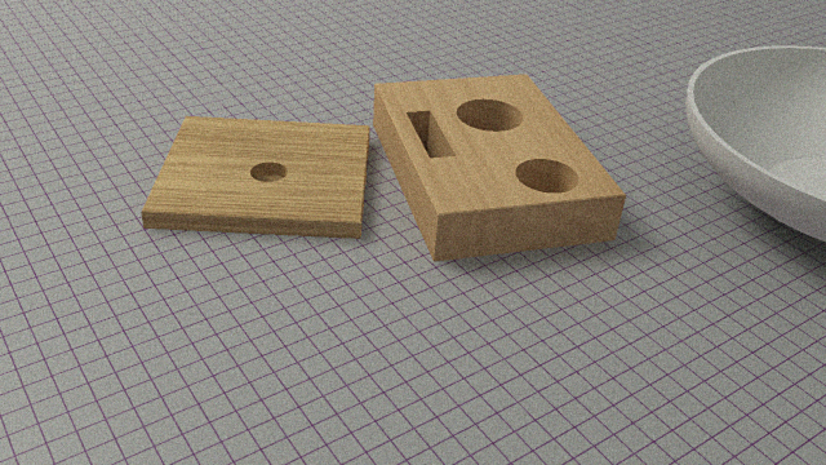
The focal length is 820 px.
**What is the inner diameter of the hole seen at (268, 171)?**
0.016 m

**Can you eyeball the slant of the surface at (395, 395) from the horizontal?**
0 degrees

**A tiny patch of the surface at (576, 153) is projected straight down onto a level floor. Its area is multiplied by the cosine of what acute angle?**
0 degrees

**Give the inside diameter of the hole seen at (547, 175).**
0.026 m

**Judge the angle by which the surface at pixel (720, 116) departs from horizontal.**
39 degrees

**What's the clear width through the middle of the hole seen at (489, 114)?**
0.031 m

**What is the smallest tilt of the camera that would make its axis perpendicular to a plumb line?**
36 degrees

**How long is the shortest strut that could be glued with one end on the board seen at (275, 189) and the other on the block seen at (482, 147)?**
0.005 m

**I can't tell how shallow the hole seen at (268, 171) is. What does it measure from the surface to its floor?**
0.007 m

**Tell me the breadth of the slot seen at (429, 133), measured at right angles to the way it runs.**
0.012 m

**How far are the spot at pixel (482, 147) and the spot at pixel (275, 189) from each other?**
0.089 m

